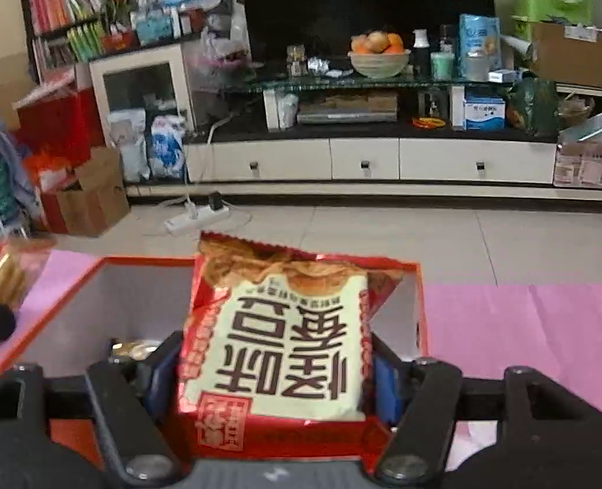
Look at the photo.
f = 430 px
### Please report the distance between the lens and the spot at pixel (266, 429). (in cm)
9.7 centimeters

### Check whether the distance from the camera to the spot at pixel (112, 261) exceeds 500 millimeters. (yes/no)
no

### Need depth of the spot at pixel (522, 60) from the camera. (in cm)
144.8 centimeters

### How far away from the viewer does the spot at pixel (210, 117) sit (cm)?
168.8 centimeters

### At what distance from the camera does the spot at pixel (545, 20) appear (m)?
1.257 meters

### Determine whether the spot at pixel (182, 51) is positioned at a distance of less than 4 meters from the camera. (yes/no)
yes

